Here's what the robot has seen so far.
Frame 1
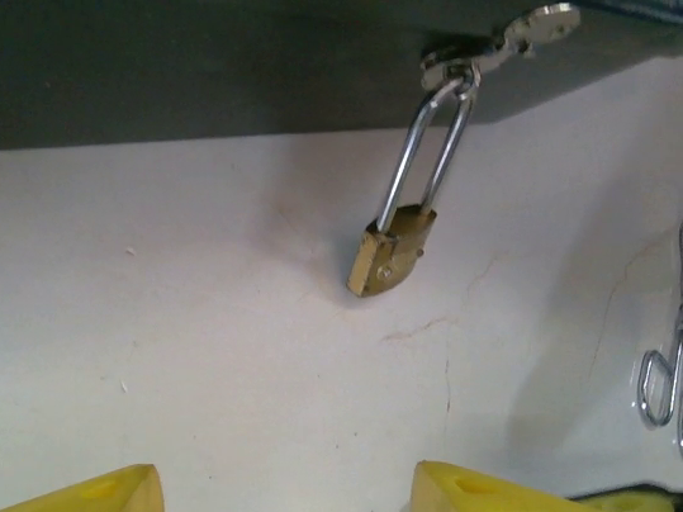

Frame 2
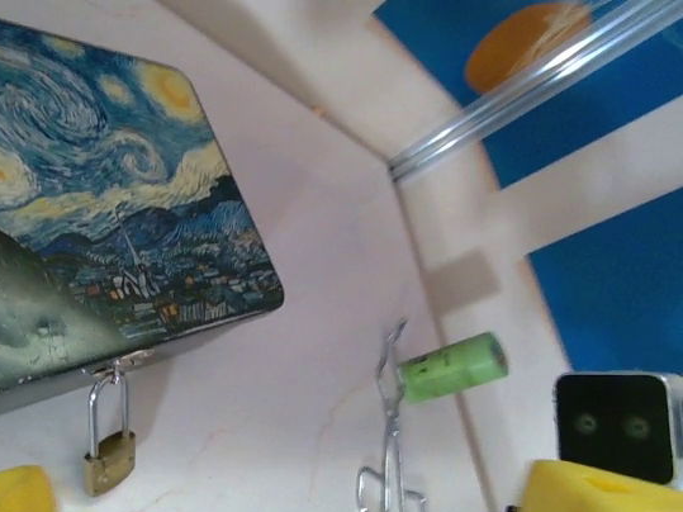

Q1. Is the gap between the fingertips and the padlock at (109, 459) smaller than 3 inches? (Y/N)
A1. N

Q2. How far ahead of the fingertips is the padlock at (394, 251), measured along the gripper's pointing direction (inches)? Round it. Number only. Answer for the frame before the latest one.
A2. 3

